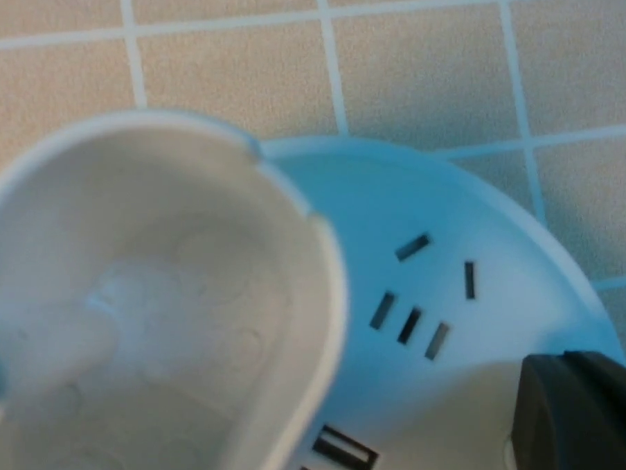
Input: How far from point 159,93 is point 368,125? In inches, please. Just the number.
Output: 2.0
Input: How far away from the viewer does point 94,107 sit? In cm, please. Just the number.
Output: 14.6
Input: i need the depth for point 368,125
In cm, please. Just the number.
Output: 15.4
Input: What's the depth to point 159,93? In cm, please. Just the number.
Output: 14.8
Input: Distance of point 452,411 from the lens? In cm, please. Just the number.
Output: 12.0
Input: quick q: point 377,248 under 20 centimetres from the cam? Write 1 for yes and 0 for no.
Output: 1
